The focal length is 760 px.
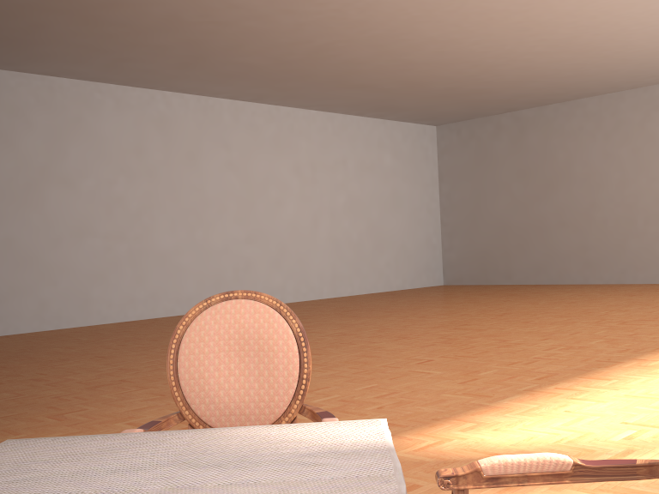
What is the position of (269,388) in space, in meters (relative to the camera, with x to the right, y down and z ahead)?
(-0.16, 0.37, 1.99)

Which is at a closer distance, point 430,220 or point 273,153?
point 273,153

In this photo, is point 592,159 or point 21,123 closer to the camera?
point 21,123

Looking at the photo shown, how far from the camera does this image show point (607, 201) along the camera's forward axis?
52.5 feet

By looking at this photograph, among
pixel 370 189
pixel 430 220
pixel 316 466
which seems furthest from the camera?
pixel 430 220

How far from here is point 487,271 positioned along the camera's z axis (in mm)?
18204

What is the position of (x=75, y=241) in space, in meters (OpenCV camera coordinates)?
(-4.10, -0.08, 12.46)

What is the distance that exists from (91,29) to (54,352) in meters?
4.13

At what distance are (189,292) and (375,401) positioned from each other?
9.33 meters

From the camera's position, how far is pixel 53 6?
904 centimetres

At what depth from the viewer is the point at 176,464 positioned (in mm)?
1284

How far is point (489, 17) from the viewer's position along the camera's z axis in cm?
1020

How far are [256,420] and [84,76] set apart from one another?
1154 cm

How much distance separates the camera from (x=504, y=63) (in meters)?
12.8

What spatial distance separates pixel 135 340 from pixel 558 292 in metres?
8.16

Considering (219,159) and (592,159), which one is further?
(592,159)

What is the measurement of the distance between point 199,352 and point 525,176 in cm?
1623

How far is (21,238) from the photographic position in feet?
38.9

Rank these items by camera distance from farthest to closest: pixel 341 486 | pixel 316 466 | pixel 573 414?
pixel 573 414
pixel 316 466
pixel 341 486

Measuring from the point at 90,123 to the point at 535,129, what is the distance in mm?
9659

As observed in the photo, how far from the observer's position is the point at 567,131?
1662cm

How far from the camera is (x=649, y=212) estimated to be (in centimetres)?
1536

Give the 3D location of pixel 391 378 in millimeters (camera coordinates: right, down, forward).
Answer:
(487, 1031, 5899)
